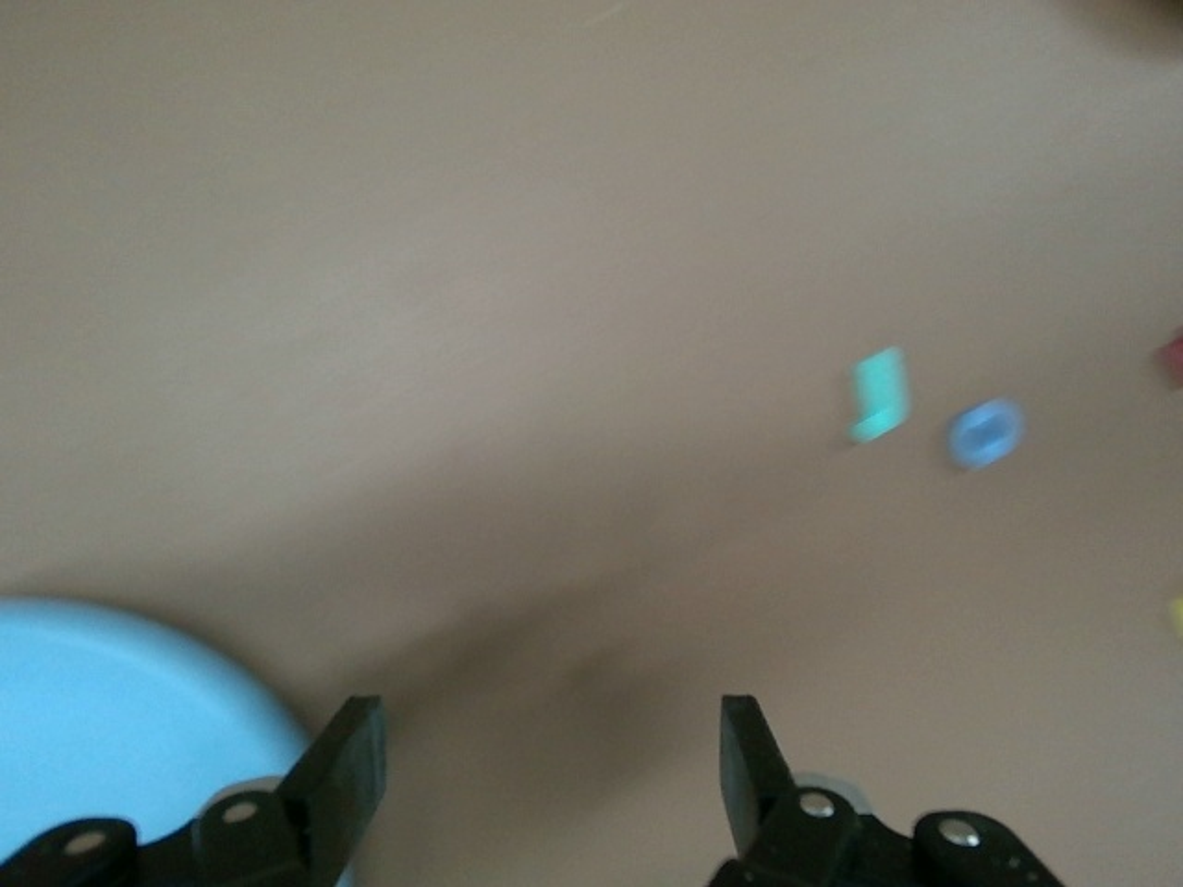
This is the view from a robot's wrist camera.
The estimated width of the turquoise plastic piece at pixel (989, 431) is 2.5 cm.
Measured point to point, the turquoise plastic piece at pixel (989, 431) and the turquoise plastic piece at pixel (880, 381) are 5.9 cm apart.
